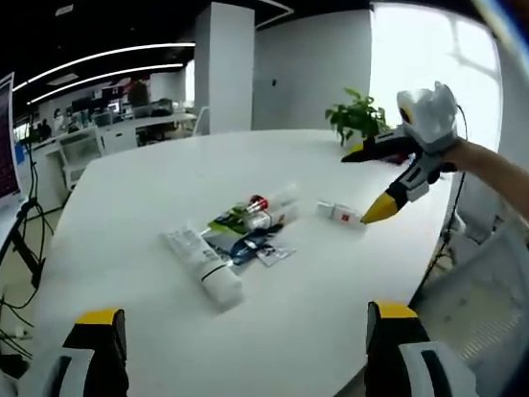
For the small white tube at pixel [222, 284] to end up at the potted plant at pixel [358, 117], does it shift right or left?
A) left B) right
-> B
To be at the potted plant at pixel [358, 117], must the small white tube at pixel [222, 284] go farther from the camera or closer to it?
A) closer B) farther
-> B
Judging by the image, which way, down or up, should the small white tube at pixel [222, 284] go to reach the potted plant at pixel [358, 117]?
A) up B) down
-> A
